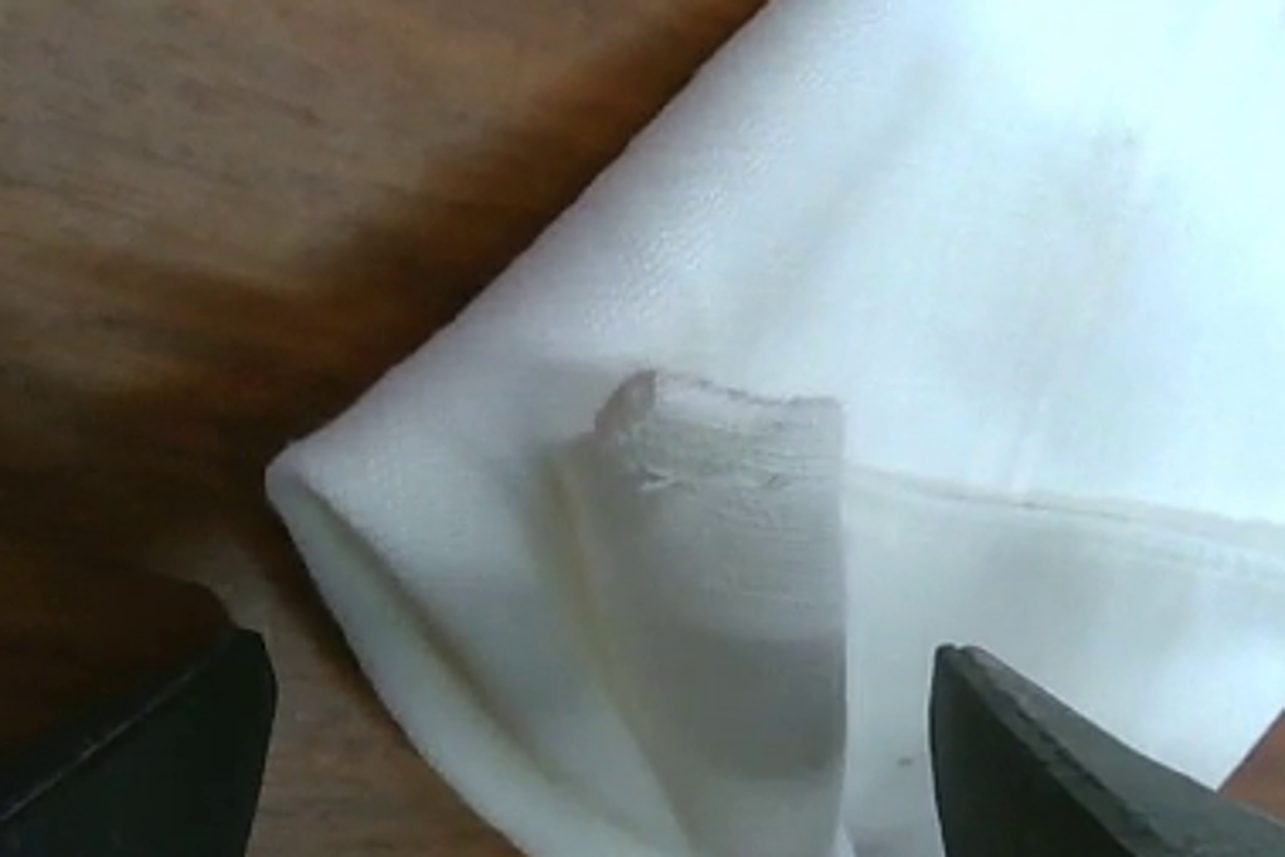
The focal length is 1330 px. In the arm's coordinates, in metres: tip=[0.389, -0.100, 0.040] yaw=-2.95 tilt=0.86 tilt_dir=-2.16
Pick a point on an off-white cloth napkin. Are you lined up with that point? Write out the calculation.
Off-white cloth napkin: at (990, 317)
Where the gripper would land if lowered vertically: (549, 650)
Offset right in the image ≈ 0.096 m
Offset up in the image ≈ 0.028 m
Image right, in the arm's axes = (cos(yaw), sin(yaw)) = (cos(-2.95), sin(-2.95)) = (-0.982, -0.190)
Image up, in the arm's axes = (-sin(yaw), cos(yaw)) = (0.190, -0.982)
Move = offset right × image right + offset up × image up = 0.096 × (-0.982, -0.190) + 0.028 × (0.190, -0.982) = (-0.089, -0.046) m
Target = tip + move = (0.389, -0.100) + (-0.089, -0.046) = (0.300, -0.146) m
Distance to move = √((-0.089)² + (-0.046)²) = 0.100 m
Lined up (within 0.02 m)? 0.100 ≥ 0.02, so no
